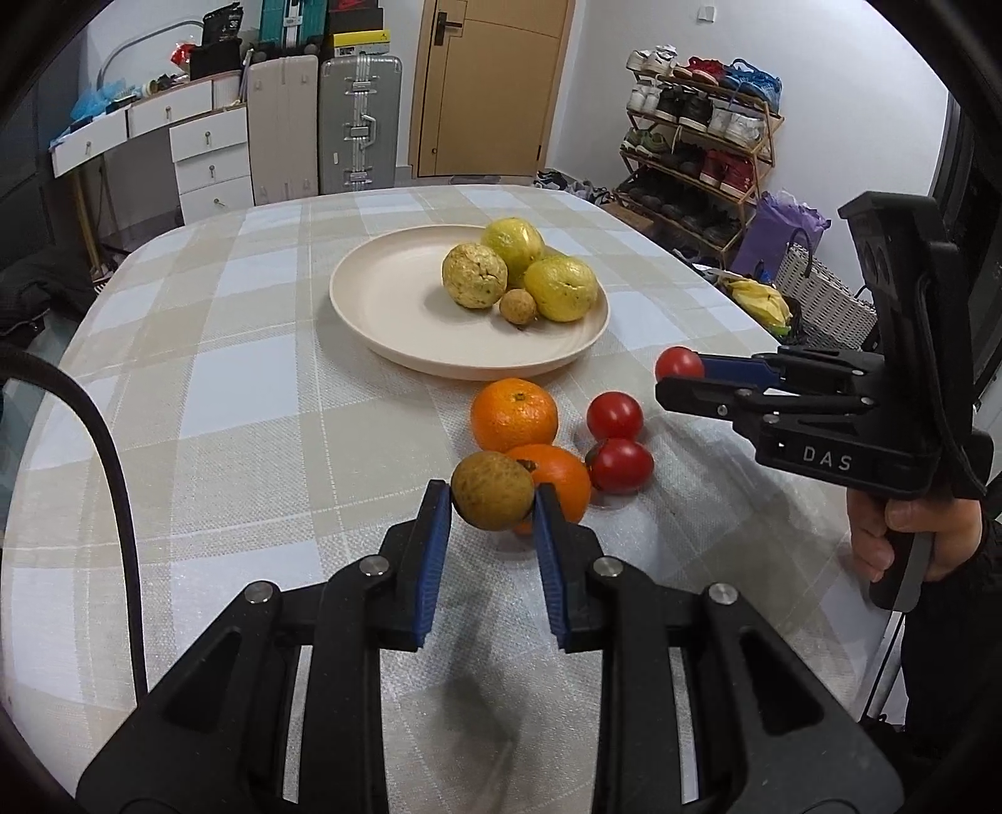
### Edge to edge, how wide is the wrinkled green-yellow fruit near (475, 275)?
44 millimetres

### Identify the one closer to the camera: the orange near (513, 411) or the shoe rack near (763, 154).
the orange

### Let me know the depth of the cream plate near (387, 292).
273 millimetres

